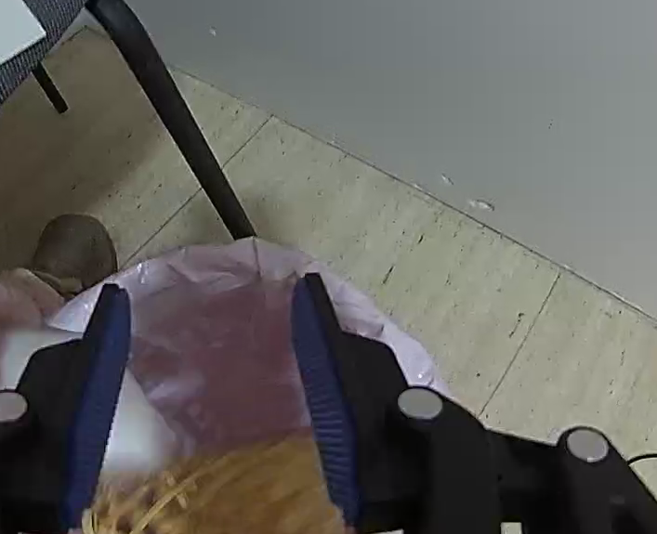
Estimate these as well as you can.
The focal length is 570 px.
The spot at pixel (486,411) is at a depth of 0.60 m.
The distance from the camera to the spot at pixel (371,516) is 0.07 m.
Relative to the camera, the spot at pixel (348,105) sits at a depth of 0.68 m.
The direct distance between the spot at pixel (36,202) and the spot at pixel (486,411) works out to 0.67 m.
